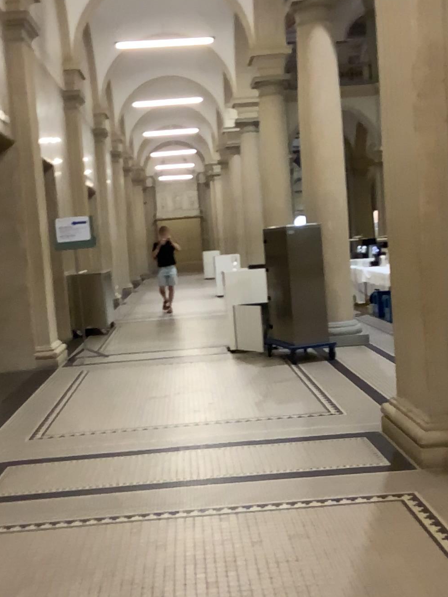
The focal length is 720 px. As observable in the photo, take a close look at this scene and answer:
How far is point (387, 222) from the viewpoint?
453cm

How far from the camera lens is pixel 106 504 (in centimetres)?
392

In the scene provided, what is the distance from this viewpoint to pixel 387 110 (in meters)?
4.28

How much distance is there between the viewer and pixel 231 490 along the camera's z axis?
157 inches

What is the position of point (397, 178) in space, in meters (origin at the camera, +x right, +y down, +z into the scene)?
(1.04, -0.72, 4.34)

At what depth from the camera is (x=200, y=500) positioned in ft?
12.7

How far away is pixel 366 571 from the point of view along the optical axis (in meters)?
2.98

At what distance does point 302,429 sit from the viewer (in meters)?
4.97

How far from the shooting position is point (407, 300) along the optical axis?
4.49 metres

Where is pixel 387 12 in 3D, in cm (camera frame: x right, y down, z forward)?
(96, -167, 420)

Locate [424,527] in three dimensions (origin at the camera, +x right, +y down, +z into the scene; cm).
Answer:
(92, 105, 337)

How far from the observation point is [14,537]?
11.7 ft
